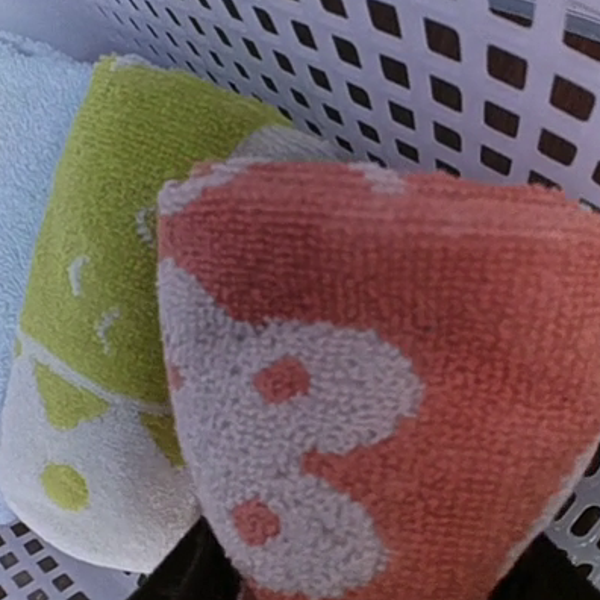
Q1. Which way should you move, and how far in each direction, so you point directly at the towel at pixel <399, 349>?
1) right: 0.4 centimeters, down: 5.3 centimeters
2) right: 0.4 centimeters, up: 5.3 centimeters
A1. 2

Q2. Range to the towel at pixel <399, 349>?
1) 3.0 centimeters
2) 6.0 centimeters
A2. 2

